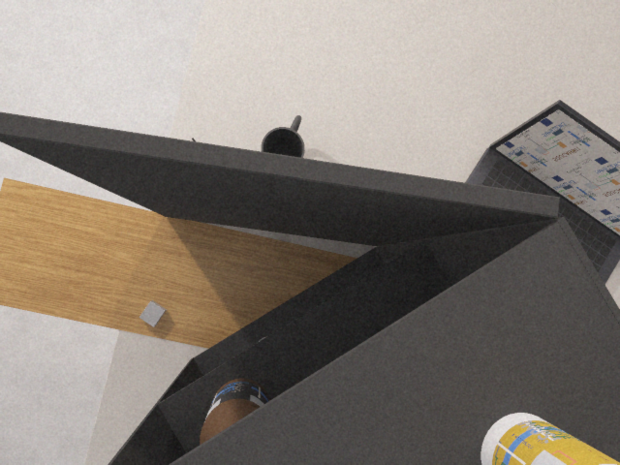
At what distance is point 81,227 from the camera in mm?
816

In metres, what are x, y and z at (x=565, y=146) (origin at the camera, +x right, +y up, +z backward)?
(0.395, 0.133, -0.759)

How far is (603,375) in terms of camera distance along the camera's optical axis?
12.39 inches

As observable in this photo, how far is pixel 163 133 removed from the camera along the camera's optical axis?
1.553 m

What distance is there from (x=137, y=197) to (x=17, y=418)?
127.8 centimetres

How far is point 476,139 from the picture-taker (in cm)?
88.8

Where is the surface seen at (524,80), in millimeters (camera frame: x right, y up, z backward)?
(395, 279, -903)

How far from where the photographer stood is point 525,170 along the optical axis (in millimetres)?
875

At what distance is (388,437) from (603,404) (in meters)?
0.141

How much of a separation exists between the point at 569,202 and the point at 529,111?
7.12 inches

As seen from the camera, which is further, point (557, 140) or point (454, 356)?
point (557, 140)

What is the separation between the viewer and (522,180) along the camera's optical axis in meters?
0.877

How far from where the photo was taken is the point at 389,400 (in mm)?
302

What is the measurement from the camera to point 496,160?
2.875 ft

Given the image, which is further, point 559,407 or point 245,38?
point 245,38

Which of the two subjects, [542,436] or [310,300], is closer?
[542,436]

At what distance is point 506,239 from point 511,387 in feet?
0.430

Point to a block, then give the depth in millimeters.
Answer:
(152, 313), 803 millimeters
